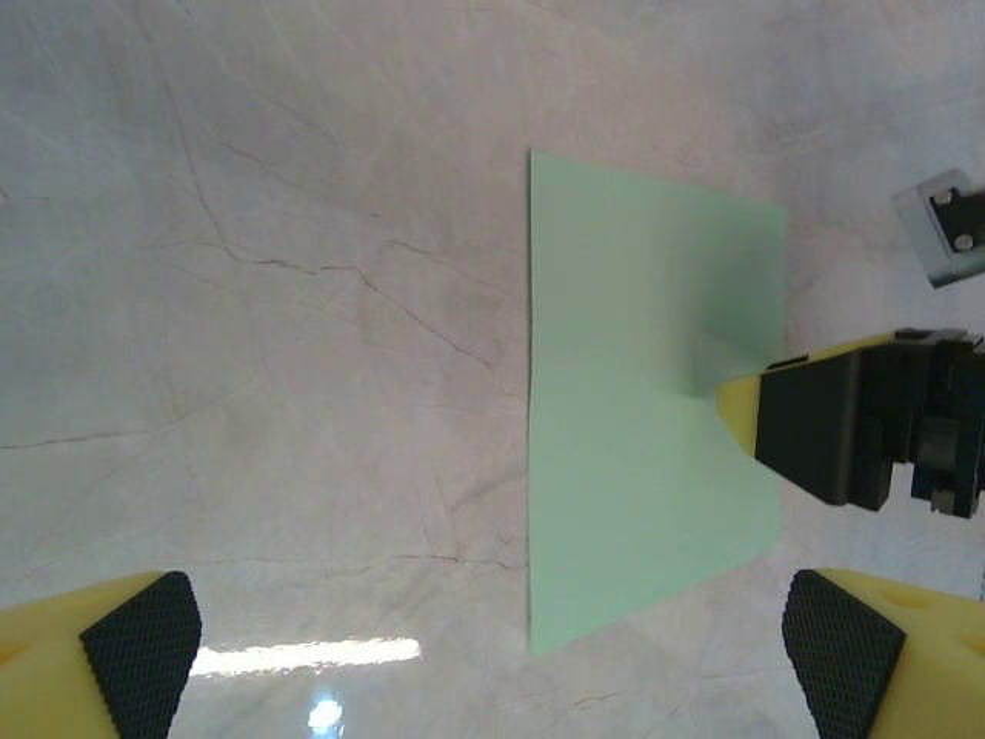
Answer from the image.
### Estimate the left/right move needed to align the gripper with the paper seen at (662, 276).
Right by 0.08 m.

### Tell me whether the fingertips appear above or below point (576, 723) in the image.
Above.

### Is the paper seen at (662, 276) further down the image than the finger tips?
No.

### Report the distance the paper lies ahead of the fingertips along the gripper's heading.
~0.19 m.

